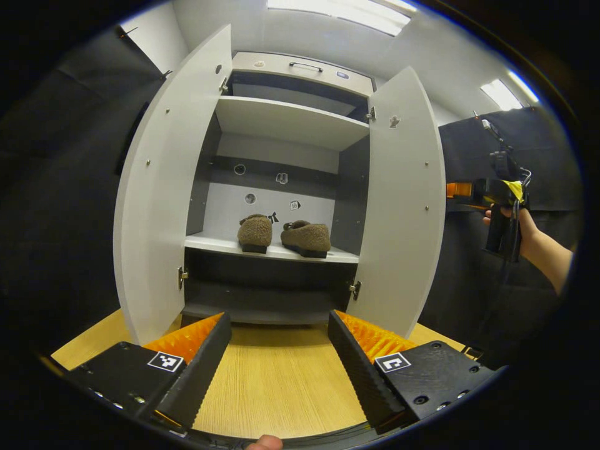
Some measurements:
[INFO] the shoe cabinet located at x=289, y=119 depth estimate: 57.5 centimeters.
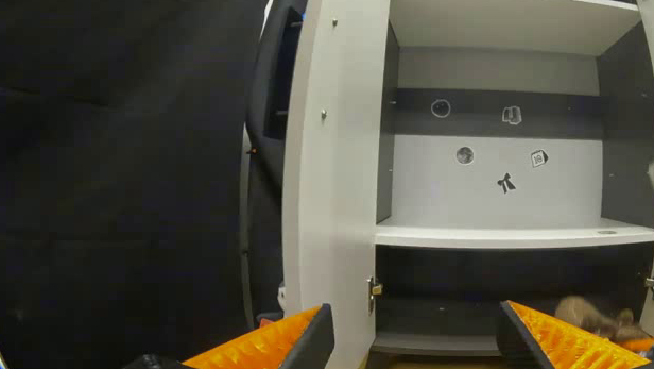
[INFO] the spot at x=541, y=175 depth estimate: 66.4 centimeters.
